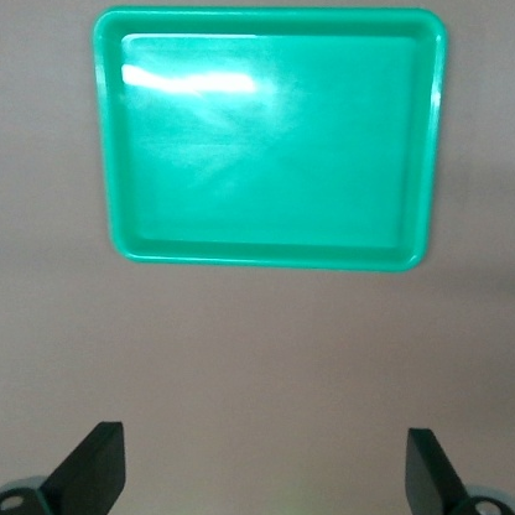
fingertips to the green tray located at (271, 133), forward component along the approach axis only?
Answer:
352 mm
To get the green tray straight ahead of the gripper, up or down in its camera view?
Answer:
up
